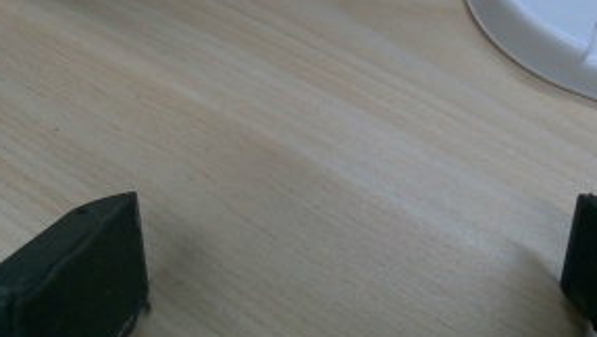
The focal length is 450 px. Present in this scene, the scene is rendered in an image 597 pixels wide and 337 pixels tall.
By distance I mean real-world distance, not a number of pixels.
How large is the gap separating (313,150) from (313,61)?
0.030 metres

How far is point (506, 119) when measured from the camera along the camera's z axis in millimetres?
117

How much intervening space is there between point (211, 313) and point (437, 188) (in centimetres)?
5.9

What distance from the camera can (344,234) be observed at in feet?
0.338

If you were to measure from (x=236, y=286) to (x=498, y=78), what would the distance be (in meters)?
0.089

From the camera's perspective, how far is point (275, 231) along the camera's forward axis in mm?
104

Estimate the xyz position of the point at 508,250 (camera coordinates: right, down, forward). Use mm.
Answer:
(47, 19, 100)

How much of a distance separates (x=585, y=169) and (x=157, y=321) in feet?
0.350

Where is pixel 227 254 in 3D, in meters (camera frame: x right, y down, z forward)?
(-0.016, 0.019, 0.101)

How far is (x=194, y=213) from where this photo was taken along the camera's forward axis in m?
0.107

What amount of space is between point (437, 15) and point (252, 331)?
0.343 feet

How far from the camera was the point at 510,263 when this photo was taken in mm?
98

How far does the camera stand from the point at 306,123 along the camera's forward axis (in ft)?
0.387

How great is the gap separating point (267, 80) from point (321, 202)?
0.040 meters

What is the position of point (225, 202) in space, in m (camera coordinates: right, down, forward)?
(-0.017, 0.008, 0.108)

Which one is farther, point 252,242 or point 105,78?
point 105,78

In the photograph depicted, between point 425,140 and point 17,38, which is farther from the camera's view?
point 17,38

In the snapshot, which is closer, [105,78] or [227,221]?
[227,221]

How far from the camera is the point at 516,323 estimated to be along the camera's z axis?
92 millimetres

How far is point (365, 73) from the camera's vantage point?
0.126 meters

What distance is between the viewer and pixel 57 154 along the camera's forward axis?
0.115 meters
